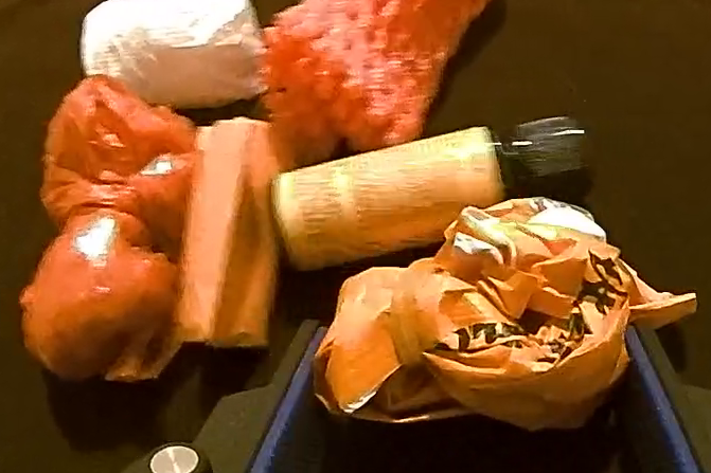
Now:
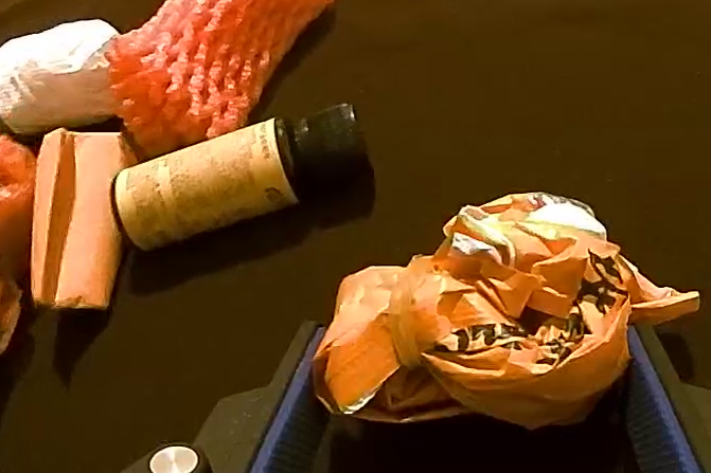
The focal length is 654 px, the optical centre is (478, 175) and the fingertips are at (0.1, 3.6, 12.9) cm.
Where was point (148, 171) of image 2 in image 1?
[322, 178]
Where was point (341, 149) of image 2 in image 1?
[572, 170]
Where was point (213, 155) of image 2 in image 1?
[408, 164]
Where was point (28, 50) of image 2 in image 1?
[134, 15]
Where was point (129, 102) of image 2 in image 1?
[285, 92]
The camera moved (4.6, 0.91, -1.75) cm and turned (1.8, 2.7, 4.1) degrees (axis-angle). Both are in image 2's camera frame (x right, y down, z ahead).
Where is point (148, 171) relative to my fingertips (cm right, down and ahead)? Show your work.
In image 1: (322, 178)
Lens distortion: too large to triangulate
Estimated depth ~ 15.4 cm
Right of the camera ~ -8.5 cm
Down from the camera ~ -0.1 cm
From the fingertips = (right, down, depth) - fingertips = (-8.5, -0.1, 15.4) - (0.1, 3.6, 12.9) = (-8.6, -3.7, 2.5) cm
Between the fingers? no
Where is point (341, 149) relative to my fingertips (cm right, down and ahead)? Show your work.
In image 1: (572, 170)
Lens distortion: small
Corrected for the turn = (572, 170) rotated by (-1.8, -2.7, -4.1) degrees = (541, 185)
Disparity in x = 541 - 341 = 200 px
Pixels from centre = 541 - 478 = 63 px
Depth = (focal length * move right - pixels from centre * move ahead) / disparity = (654 * 4.6 - 63 * (-1.75)) / 200 = (3008.4 - (-110.25)) / 200 = 3118.65 / 200 = 15.6 cm
Right of the camera = (x - centre x) * depth / focal length = (341 - 478) * 15.6 / 654 = -3.3 cm
Down from the camera = (y - centre y) * depth / focal length = (149 - 175) * 15.6 / 654 = -0.6 cm
From the fingertips = (right, down, depth) - fingertips = (-3.3, -0.6, 15.6) - (0.1, 3.6, 12.9) = (-3.4, -4.2, 2.7) cm
Between the fingers? no
